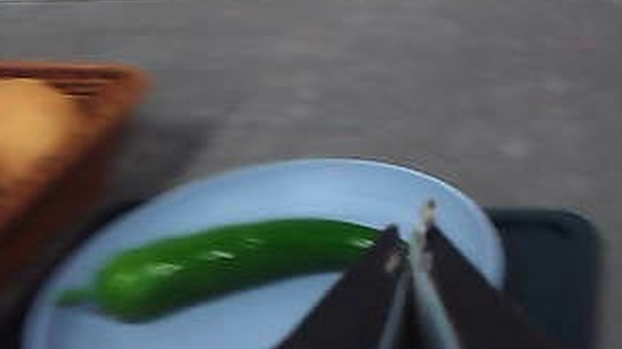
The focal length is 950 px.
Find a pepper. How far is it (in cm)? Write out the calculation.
Pixel: (161, 276)
Endpoints: (60, 304), (361, 224)
Apparent size = sqrt((361 - 60)^2 + (304 - 224)^2) = 311 px
Physical size ≈ 13.7 cm
Depth = focal length * physical size / apparent size = 950 * 13.7 / 311 = 41.8 cm
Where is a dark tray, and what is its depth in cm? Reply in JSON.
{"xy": [551, 244], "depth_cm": 46.0}
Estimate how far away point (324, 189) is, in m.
0.498
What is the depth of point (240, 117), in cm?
63.4
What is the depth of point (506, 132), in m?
0.574
